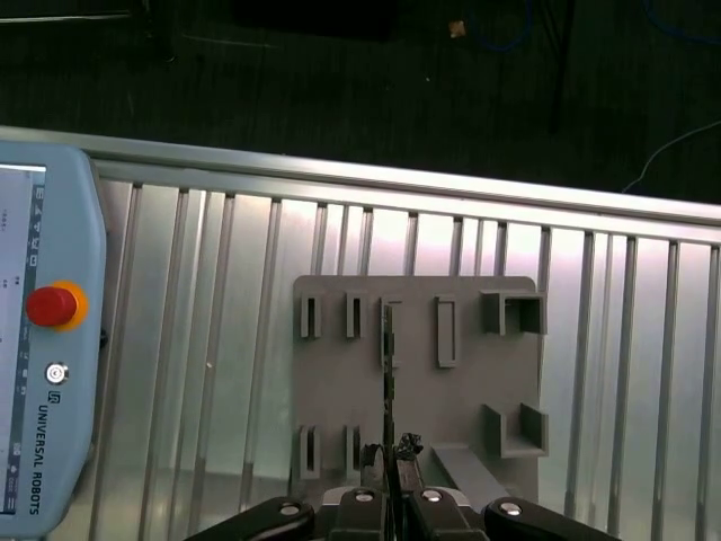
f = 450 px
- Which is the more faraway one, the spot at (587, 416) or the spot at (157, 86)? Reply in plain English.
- The spot at (157, 86) is further away.
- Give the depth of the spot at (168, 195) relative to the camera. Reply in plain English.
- Depth: 37.6 cm.
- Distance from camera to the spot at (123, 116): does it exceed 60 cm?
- Yes
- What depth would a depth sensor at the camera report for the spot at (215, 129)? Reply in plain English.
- Close to 116.6 cm.
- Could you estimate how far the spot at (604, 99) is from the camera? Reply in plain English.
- The camera is 122.3 cm from the spot at (604, 99).
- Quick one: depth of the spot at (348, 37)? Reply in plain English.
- About 119.3 cm from the camera.
